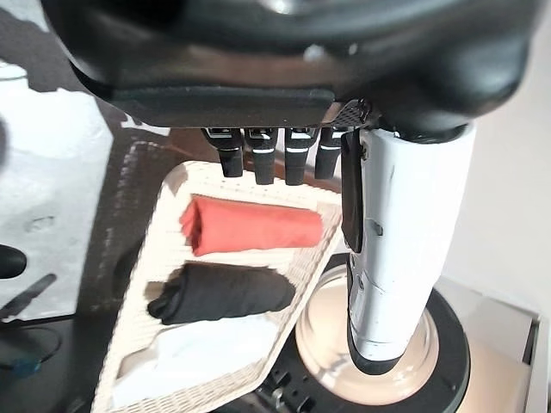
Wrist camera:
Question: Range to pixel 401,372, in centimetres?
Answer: Around 50.7 cm

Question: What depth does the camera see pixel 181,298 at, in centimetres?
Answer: Around 33.1 cm

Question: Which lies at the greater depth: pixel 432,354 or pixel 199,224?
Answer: Pixel 432,354

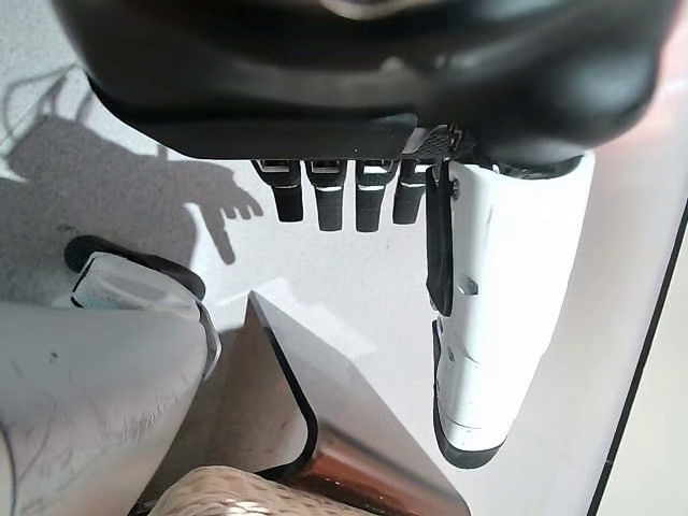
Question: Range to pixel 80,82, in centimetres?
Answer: Around 44.1 cm

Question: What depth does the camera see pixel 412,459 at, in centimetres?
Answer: Around 38.2 cm

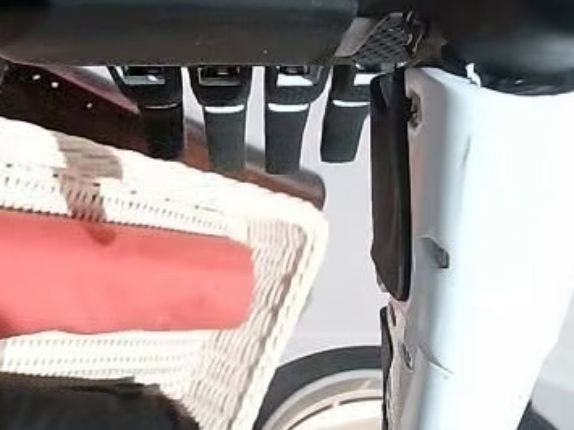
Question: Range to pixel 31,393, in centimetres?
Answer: Around 30.5 cm

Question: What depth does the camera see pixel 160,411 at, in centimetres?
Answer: Around 37.1 cm

